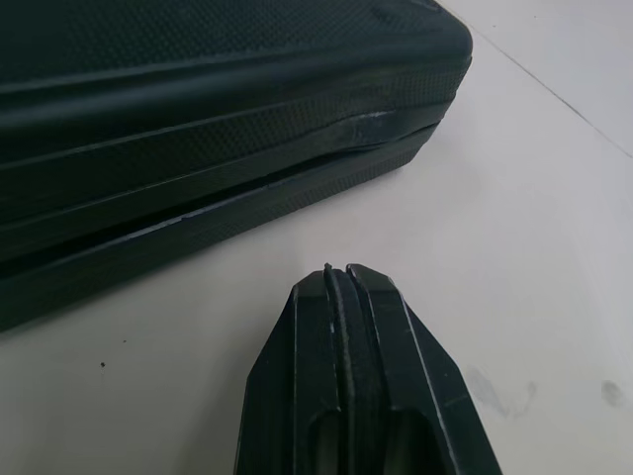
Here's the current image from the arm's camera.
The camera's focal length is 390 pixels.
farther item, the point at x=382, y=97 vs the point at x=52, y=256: The point at x=382, y=97.
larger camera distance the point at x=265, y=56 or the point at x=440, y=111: The point at x=440, y=111.
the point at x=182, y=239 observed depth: 10.6 cm.
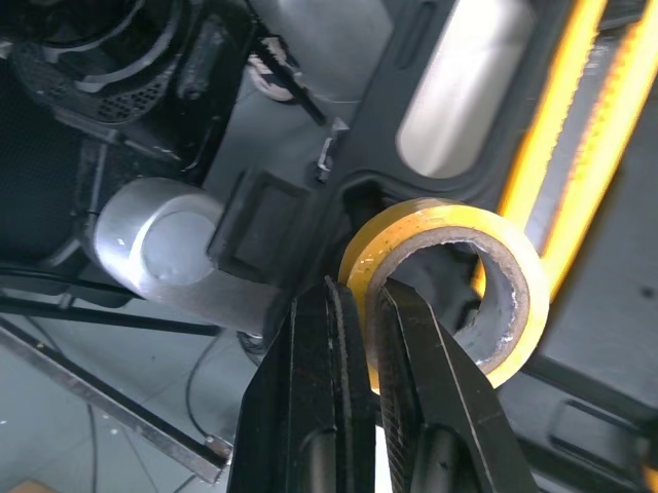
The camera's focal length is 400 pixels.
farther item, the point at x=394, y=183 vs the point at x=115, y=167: The point at x=115, y=167.
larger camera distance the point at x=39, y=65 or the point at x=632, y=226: The point at x=39, y=65.
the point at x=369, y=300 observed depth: 9.4 cm.
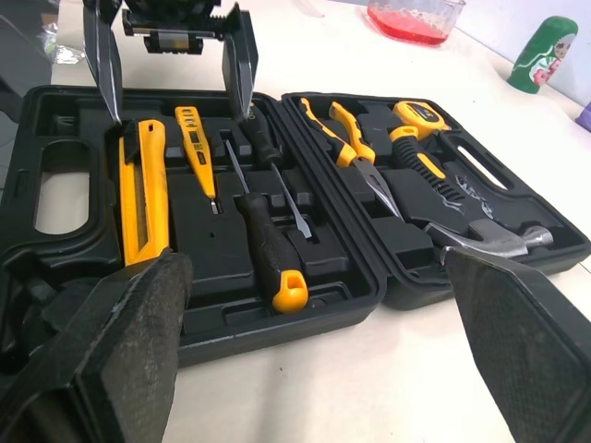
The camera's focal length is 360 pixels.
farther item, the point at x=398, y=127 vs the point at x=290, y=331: The point at x=398, y=127.
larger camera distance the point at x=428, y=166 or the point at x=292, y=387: The point at x=428, y=166.
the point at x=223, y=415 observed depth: 15.6 cm.
